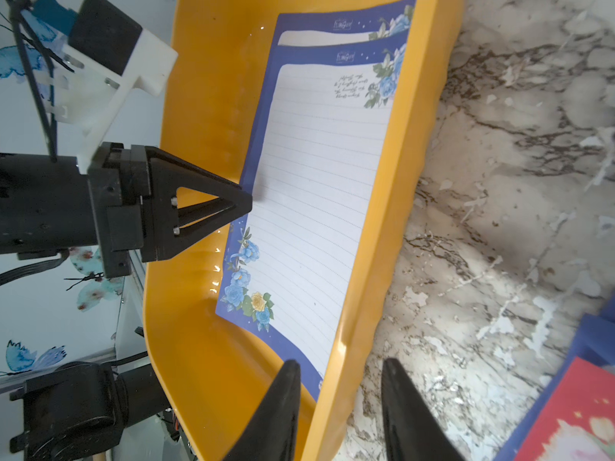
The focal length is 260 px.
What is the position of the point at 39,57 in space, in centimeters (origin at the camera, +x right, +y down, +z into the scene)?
(-36.4, -22.1, 39.3)

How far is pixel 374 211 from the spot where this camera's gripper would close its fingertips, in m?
0.06

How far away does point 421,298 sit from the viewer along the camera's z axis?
0.16 m

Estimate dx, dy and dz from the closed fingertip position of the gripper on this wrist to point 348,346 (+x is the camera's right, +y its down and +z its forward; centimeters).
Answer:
(0.8, -0.2, 1.8)

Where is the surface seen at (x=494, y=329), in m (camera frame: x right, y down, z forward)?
(0.101, 0.050, 0.130)

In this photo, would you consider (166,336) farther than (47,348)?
No

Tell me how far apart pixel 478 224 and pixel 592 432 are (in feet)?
0.32

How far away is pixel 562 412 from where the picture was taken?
0.10 metres

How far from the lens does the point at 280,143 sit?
0.23 m

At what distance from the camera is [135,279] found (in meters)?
0.55

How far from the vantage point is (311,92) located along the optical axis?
0.21m

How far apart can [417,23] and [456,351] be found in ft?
0.50

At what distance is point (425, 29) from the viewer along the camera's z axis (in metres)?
0.09

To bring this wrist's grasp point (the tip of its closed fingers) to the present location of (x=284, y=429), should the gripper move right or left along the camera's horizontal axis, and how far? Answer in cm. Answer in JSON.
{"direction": "left", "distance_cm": 1.7}

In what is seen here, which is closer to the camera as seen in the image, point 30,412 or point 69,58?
point 69,58

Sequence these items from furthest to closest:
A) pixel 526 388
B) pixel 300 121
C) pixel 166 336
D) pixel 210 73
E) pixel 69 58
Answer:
pixel 166 336 > pixel 210 73 > pixel 300 121 > pixel 69 58 > pixel 526 388

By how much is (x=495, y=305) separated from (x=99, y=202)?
0.716 feet

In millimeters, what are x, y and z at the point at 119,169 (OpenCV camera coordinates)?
(-104, -32, 155)

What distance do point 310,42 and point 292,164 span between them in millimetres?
91

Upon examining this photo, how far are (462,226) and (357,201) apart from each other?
6.8 cm

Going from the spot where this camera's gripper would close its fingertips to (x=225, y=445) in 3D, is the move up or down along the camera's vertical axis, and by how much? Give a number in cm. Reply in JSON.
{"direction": "down", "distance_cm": 10.4}

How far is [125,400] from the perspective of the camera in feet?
1.11

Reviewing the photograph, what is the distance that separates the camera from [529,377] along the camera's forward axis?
0.12 metres

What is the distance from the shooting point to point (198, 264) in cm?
31.2

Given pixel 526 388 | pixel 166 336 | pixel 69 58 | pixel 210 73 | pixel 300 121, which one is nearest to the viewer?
pixel 526 388

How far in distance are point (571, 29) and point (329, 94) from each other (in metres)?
0.14

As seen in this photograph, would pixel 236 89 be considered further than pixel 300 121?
Yes
